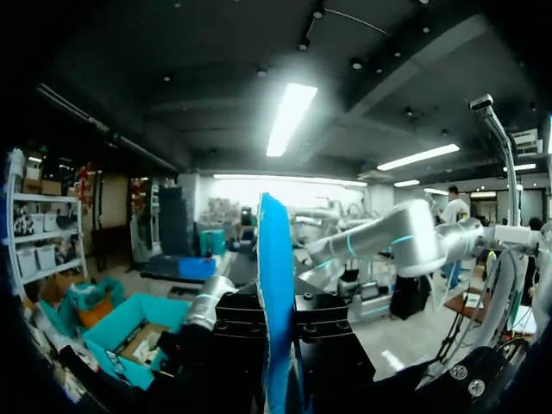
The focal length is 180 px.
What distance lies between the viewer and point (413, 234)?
0.328 metres

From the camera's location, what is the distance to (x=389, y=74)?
143.2 cm

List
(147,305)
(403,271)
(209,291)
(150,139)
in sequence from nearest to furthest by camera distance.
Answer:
1. (403,271)
2. (209,291)
3. (147,305)
4. (150,139)

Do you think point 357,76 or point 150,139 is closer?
point 357,76

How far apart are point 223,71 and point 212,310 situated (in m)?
2.868

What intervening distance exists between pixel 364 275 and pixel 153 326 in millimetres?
2176

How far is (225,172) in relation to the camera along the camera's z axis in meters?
5.999

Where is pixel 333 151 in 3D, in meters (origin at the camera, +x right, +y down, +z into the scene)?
(1.553, -1.973, 5.392)

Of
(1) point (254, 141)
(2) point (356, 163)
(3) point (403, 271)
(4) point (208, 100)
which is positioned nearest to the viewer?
(3) point (403, 271)

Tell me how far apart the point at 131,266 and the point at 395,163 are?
6.529 meters

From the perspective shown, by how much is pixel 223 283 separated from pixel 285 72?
108.62 inches

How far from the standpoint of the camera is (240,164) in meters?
5.984

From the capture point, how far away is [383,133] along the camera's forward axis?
3665 mm

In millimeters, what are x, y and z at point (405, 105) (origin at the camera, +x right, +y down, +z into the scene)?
(2336, -2080, 2459)

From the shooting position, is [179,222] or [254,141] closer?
[179,222]

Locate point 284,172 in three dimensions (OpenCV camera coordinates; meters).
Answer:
(0.000, -1.423, 6.123)

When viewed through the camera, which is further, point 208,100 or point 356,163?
point 356,163

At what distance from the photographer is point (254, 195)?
6404mm

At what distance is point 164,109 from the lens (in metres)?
2.254

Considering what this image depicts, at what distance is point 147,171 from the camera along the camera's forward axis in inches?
176.43

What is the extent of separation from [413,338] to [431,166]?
18.022ft

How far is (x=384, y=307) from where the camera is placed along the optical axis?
5.507ft

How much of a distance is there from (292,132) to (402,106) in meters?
2.336
